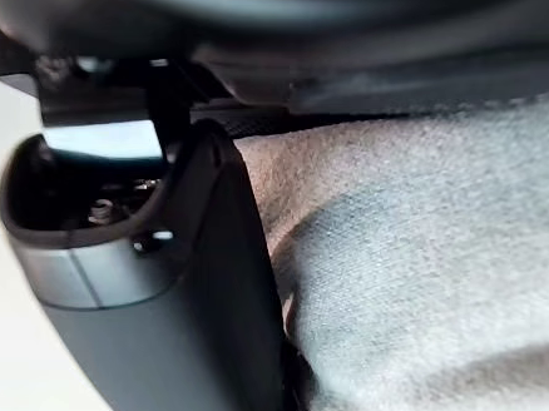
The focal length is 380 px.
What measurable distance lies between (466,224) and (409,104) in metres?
0.027

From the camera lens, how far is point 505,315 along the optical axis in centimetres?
6.6

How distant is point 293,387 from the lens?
0.091 m

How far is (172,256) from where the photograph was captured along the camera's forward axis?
0.177ft

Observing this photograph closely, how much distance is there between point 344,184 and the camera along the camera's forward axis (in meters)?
0.085

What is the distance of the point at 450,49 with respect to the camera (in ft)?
0.168

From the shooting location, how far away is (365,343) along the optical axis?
3.11 inches

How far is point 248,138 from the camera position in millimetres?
95

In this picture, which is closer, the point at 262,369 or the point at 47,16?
the point at 47,16

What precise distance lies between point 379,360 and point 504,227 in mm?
38

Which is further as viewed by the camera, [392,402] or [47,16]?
[392,402]

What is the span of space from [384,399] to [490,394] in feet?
0.072

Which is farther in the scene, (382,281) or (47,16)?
(382,281)

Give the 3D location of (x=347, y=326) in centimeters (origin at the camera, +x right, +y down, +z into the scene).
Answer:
(1.6, 2.7, 8.1)

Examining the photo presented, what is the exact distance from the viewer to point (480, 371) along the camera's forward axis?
0.224 feet

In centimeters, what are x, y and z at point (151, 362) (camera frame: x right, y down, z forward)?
(-2.1, 2.6, 6.4)

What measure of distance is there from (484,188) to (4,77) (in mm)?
85

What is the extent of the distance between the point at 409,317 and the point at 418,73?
0.047 meters

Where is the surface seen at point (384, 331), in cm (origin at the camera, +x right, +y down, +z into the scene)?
(2.4, 2.7, 7.7)

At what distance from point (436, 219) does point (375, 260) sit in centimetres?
1.5

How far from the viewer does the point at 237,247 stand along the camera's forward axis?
6.9cm
